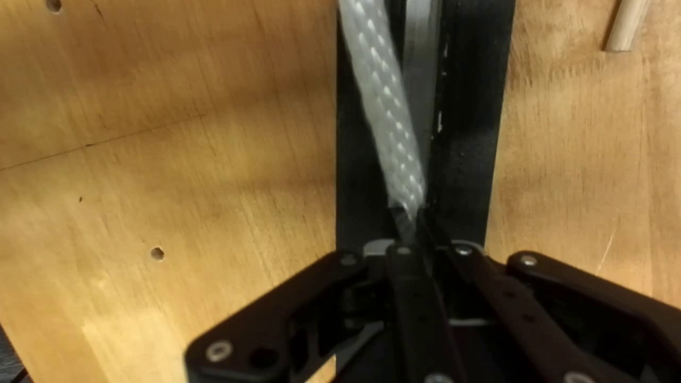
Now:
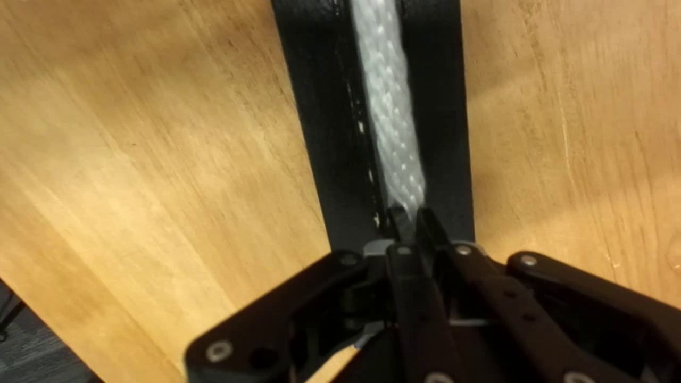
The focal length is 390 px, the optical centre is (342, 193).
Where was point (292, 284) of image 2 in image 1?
on the gripper
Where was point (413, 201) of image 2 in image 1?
moved
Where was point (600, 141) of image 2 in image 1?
out of view
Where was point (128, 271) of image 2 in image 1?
out of view
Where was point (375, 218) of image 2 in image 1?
moved
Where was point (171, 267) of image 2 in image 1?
out of view
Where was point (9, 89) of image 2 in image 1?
[123, 308]
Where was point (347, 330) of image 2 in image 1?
on the gripper
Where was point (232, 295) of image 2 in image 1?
out of view
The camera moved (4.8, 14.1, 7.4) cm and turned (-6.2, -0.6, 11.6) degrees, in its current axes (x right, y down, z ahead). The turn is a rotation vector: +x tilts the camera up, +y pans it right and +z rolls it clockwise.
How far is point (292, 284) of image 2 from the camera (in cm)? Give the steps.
Match in image 1: it moves with the camera, so can't triangulate
Depth by eye ≈ 10.8 cm
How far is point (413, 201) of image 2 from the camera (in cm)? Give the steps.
Match in image 1: it moved, so can't triangulate
Depth by eye ≈ 15.9 cm
